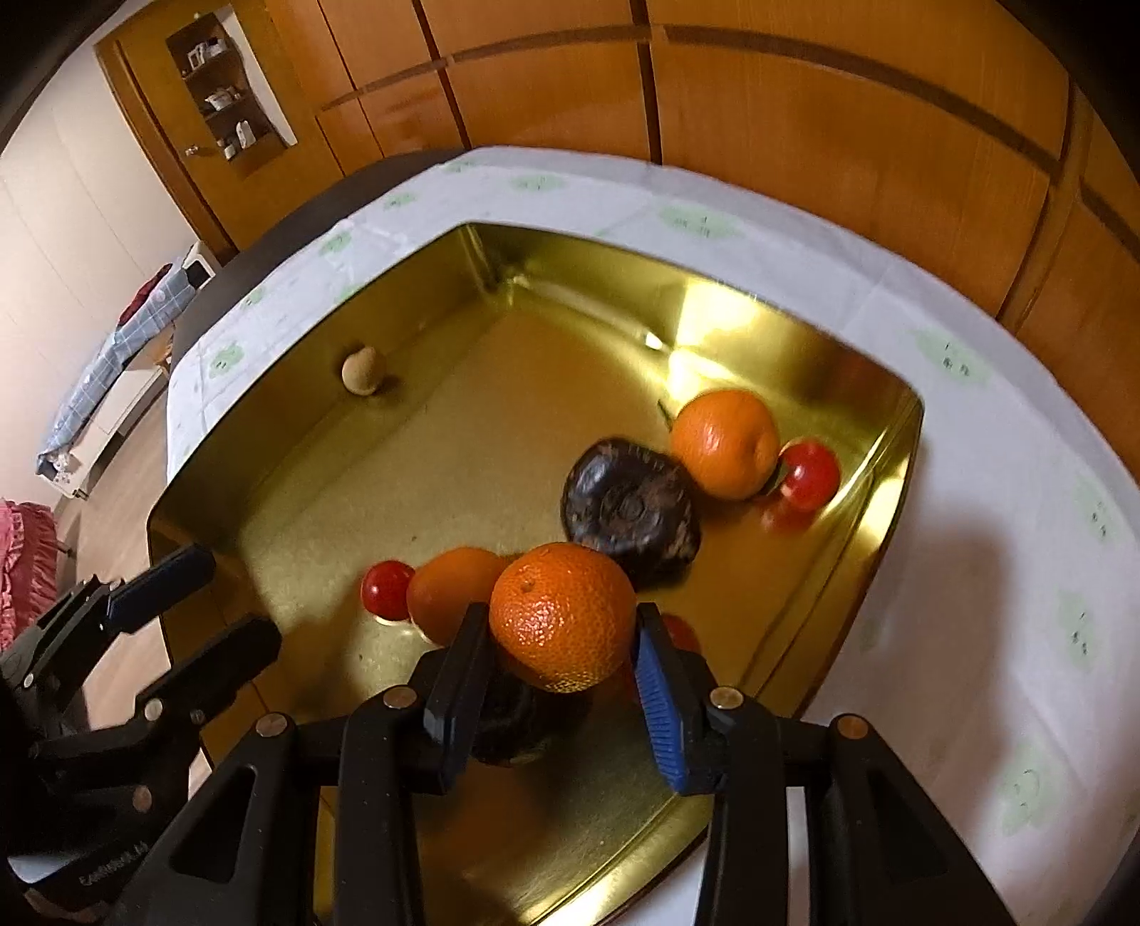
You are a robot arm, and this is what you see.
Can the hand, opened 90mm, get around the orange at <563, 602>? Answer yes or no. Answer: yes
Looking at this photo, what's the depth of the shallow gold tin tray, in mm? Tell me briefly. Answer: Maybe 235mm.
Along the viewing direction, how far away is the dark fruit at <627, 499>, in mm? Answer in a sentence. Answer: It's 143mm away.
Please give distance of the shallow gold tin tray at <528, 345> from the dark fruit at <627, 499>. [mm] Tell me briefly. Answer: roughly 131mm
